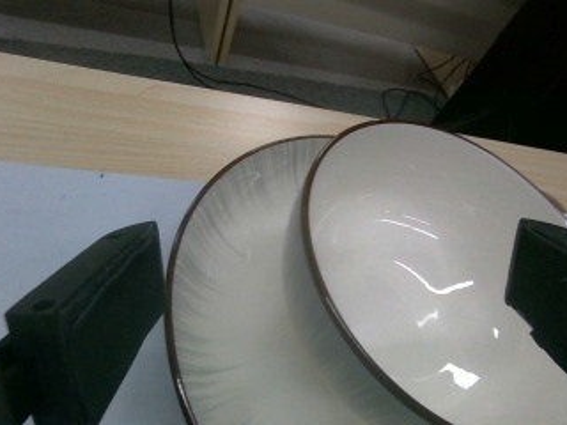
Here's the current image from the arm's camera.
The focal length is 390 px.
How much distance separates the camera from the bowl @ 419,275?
18.1 centimeters.
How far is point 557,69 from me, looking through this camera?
111.6 centimeters.
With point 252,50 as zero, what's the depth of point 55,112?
-127.9 centimeters.
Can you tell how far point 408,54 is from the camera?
196.5 centimeters.
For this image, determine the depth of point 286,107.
29.2 centimeters.
